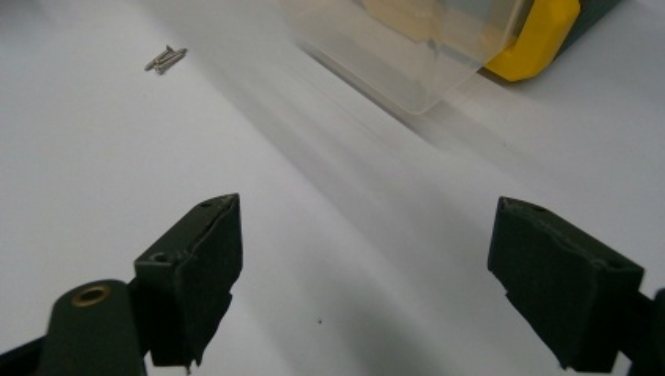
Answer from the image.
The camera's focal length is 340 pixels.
pixel x=275, y=315 or pixel x=215, y=116 nearer camera ... pixel x=275, y=315
deeper object, pixel x=331, y=326 vs pixel x=32, y=71 ... pixel x=32, y=71
camera depth of pixel x=237, y=321 (cm) ... 14.8
depth of pixel x=596, y=231 (cm) ... 15.5
pixel x=555, y=60 z-depth (cm) ... 21.2
